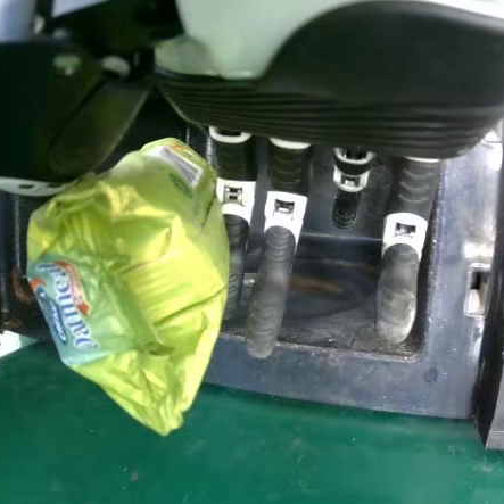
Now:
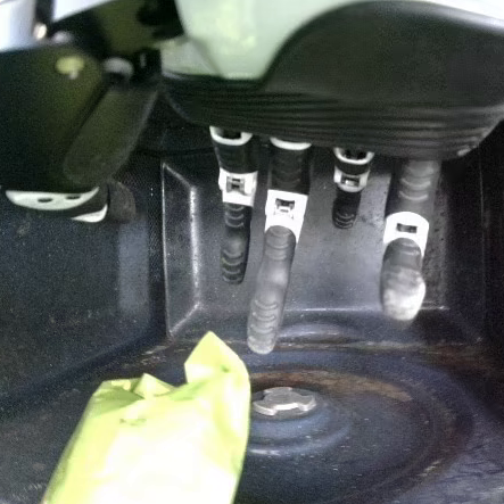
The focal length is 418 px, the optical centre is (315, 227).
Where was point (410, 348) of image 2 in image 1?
[356, 266]
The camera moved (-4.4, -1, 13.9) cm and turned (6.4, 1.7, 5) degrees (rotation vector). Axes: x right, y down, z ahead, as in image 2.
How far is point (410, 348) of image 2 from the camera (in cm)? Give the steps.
In image 1: (356, 266)
Lens distortion: too large to triangulate
Depth ≈ 36.5 cm
